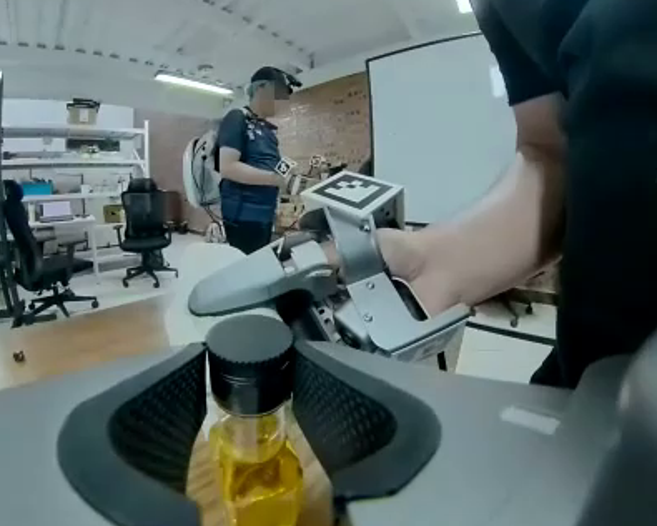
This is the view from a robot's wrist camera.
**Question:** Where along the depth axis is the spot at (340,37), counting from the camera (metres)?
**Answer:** Approx. 2.522 m

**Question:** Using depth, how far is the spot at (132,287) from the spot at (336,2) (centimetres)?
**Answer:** Approx. 372.3 cm

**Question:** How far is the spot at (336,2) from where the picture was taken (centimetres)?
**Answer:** Approx. 184.5 cm

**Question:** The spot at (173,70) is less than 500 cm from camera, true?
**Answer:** Yep

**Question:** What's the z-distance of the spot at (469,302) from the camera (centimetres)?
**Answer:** Approx. 19.0 cm

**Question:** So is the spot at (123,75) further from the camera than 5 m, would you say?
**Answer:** Nope

